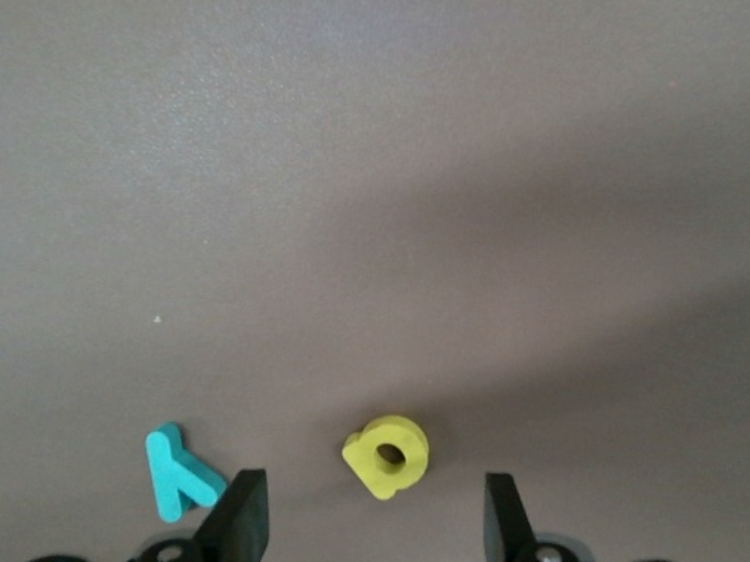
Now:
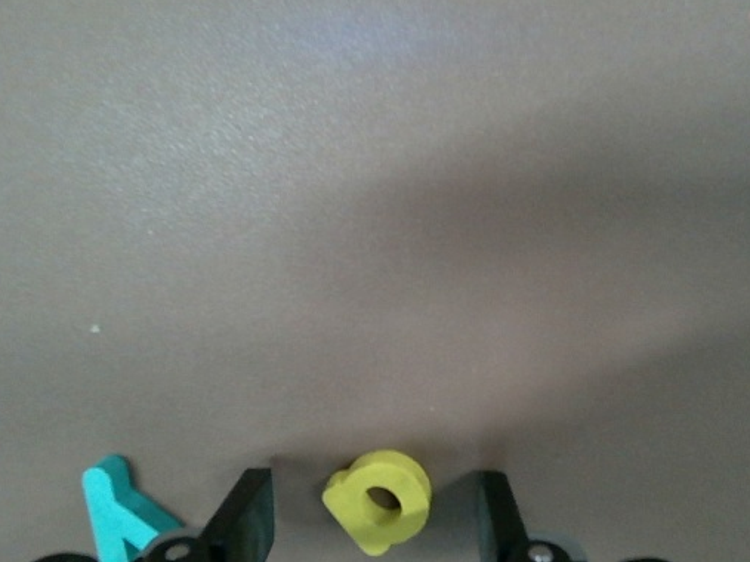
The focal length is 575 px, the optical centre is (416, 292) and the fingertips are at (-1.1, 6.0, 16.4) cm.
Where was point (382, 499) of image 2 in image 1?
[390, 453]
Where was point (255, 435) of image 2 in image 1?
[286, 404]
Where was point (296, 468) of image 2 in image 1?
[319, 429]
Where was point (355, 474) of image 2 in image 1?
[368, 434]
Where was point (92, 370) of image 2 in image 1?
[153, 353]
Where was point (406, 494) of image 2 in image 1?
[409, 449]
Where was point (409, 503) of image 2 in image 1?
[411, 456]
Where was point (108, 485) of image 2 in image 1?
[166, 445]
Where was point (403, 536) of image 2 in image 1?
[406, 482]
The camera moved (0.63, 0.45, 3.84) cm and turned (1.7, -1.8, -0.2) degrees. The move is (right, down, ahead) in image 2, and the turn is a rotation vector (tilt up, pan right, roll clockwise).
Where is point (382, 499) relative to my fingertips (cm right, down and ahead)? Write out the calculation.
In image 1: (390, 453)
Lens distortion: small
Without the rotation = (390, 453) rotated by (-1.7, 1.8, 0.2) degrees = (407, 471)
Shift in y = 471 - 499 = -28 px
Pixels from centre = 471 - 292 = 179 px
Depth = (focal length * move down - pixels from centre * move ahead) / shift = (575 * 0.45 - 179 * 3.84) / (-28) = (258.75 - 687.36) / (-28) = -428.61 / (-28) = 15.3 cm
Right of the camera = (x - centre x) * depth / focal length = (382 - 416) * 15.3 / 575 = -0.9 cm
Down from the camera = (y - centre y) * depth / focal length = (499 - 292) * 15.3 / 575 = 5.5 cm
Offset = (right, down, depth) - fingertips = (-0.9, 5.5, 15.3) - (-1.1, 6.0, 16.4) = (0.2, -0.5, -1.1) cm
Is that point where the fingertips would close? yes
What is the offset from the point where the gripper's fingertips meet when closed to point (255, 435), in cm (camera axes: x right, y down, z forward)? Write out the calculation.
In image 1: (286, 404)
Lens distortion: small
Without the rotation = (286, 404) rotated by (-1.7, 1.8, 0.2) degrees = (304, 421)
Shift in x = 304 - 255 = 49 px
Pixels from centre = 304 - 416 = -112 px
Depth = (focal length * move right - pixels from centre * move ahead) / shift = (575 * 0.63 - (-112) * 3.84) / 49 = (362.25 - (-430.08)) / 49 = 792.33 / 49 = 16.2 cm
Right of the camera = (x - centre x) * depth / focal length = (255 - 416) * 16.2 / 575 = -4.5 cm
Down from the camera = (y - centre y) * depth / focal length = (435 - 292) * 16.2 / 575 = 4.0 cm
Offset = (right, down, depth) - fingertips = (-4.5, 4.0, 16.2) - (-1.1, 6.0, 16.4) = (-3.4, -2.0, -0.2) cm
Is that point where the fingertips would close? no
